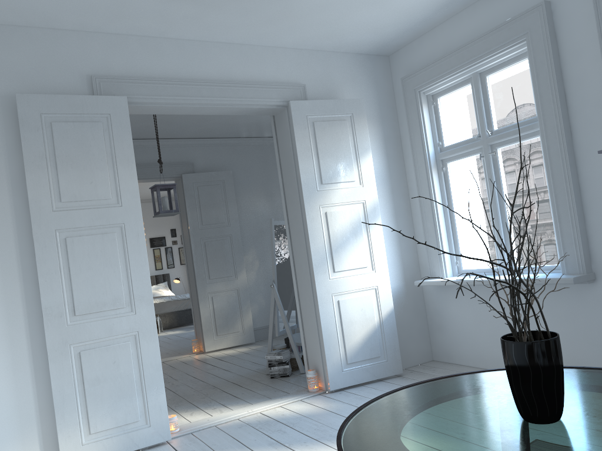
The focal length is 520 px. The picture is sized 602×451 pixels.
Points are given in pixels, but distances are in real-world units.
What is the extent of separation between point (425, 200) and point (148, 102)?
2389mm

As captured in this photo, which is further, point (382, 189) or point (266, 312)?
point (266, 312)

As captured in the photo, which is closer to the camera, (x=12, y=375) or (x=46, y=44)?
(x=12, y=375)

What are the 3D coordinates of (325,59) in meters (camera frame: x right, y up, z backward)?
(0.21, 1.50, -4.45)

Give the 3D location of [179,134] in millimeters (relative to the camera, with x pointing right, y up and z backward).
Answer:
(-1543, 1270, -6595)

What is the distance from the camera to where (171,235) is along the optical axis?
12.4 metres

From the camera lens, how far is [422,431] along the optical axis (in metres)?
1.73

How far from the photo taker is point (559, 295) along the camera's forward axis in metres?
3.56

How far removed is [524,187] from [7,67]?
11.7ft

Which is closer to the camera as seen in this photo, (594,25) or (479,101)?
(594,25)

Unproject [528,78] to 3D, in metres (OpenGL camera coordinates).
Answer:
(1.61, 1.11, -3.68)

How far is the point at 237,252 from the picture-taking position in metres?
6.96

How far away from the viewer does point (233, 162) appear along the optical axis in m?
7.23

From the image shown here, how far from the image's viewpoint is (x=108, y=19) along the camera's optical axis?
340 cm

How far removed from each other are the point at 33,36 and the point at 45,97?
43 cm

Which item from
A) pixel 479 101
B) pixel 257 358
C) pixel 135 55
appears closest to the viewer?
pixel 135 55

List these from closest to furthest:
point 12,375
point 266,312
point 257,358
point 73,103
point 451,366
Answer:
1. point 12,375
2. point 73,103
3. point 451,366
4. point 257,358
5. point 266,312

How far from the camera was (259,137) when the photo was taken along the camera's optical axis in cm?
738

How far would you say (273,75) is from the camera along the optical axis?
4.19 metres

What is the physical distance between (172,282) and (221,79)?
29.4ft

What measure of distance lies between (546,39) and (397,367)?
2.67m

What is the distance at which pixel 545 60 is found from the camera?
11.1ft

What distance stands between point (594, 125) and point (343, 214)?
1867mm
